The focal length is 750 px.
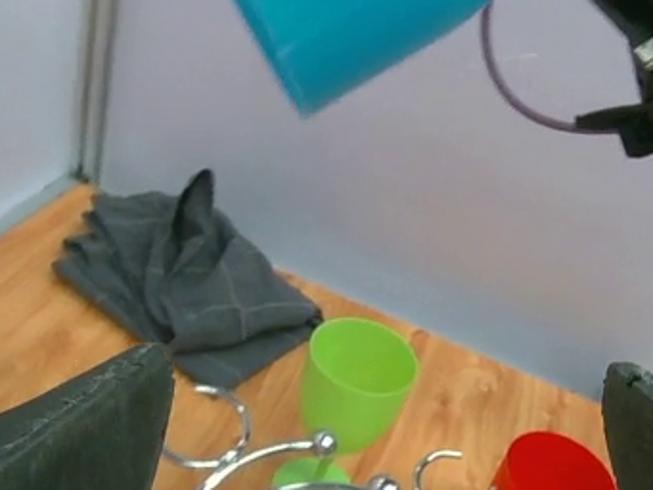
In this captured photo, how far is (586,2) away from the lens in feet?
2.329

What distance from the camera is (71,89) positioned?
91.3 centimetres

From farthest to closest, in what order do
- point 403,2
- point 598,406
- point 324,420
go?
1. point 598,406
2. point 324,420
3. point 403,2

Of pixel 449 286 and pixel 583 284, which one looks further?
pixel 449 286

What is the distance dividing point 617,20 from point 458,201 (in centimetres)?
53.7

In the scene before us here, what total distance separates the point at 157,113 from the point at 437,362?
448 mm

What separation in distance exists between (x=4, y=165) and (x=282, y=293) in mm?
336

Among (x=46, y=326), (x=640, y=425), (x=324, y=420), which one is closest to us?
(x=640, y=425)

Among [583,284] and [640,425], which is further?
[583,284]

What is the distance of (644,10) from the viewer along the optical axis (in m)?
0.310

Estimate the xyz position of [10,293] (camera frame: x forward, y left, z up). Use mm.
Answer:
(756, 309, -49)

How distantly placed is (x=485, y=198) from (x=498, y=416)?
0.796 feet

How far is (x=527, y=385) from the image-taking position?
2.734 ft

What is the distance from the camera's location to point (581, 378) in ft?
2.970

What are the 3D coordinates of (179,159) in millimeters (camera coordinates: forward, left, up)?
(951, 181, 105)

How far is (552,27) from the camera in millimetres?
731

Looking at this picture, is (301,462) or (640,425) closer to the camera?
(640,425)

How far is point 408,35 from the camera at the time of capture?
6.99 inches

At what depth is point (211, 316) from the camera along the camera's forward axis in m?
0.735

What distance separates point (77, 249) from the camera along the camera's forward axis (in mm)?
804

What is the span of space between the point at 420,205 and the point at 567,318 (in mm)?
223

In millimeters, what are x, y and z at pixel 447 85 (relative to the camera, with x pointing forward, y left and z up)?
(795, -129, 169)
